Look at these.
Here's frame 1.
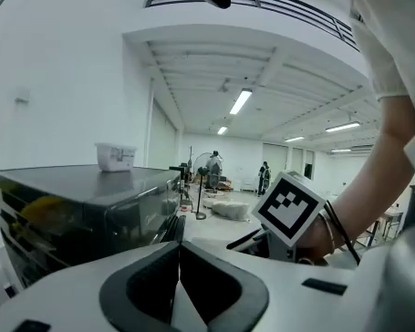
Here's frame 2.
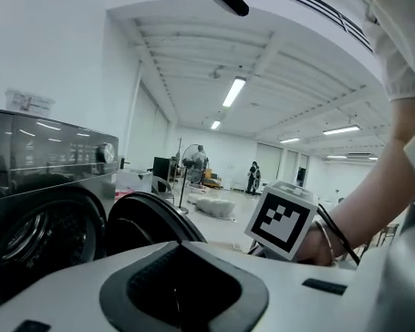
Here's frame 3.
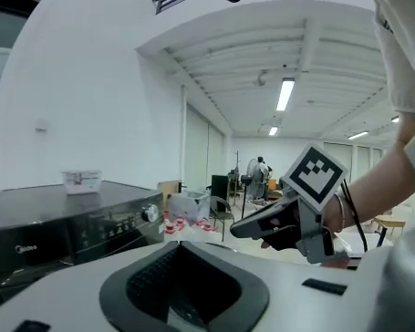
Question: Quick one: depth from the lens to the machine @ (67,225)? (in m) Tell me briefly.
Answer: About 0.18 m.

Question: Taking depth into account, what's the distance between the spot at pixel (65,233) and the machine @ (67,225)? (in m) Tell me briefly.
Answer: Just about 0.02 m.

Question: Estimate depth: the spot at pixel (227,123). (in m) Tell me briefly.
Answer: About 5.09 m from the camera.

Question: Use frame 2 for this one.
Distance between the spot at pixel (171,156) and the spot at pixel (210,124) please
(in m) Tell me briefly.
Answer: Roughly 1.97 m.

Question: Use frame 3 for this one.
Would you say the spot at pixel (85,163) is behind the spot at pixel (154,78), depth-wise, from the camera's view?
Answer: no

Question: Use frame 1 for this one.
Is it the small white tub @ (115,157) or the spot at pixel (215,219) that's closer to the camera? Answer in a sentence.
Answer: The closer one is the small white tub @ (115,157).

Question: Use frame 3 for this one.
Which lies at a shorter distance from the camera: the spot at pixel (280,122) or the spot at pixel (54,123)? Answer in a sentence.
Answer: The spot at pixel (54,123) is nearer the lens.

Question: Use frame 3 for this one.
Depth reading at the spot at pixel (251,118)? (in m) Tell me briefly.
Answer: About 4.43 m.

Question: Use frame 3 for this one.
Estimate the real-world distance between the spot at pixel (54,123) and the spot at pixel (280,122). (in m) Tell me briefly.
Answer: Somewhere around 5.21 m.

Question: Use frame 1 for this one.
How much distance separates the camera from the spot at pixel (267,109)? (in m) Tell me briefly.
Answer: Around 3.99 m.

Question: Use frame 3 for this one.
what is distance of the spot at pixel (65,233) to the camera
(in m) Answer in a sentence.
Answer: Its depth is about 0.18 m.

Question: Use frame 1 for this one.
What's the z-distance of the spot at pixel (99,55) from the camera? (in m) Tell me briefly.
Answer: Maybe 0.82 m.

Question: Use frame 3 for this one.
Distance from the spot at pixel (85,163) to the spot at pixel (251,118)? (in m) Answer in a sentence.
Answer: It's about 4.60 m.

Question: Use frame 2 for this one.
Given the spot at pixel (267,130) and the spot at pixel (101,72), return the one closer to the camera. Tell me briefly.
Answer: The spot at pixel (101,72), it seems.

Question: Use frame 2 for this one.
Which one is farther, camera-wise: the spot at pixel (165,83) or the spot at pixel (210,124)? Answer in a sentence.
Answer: The farther one is the spot at pixel (210,124).

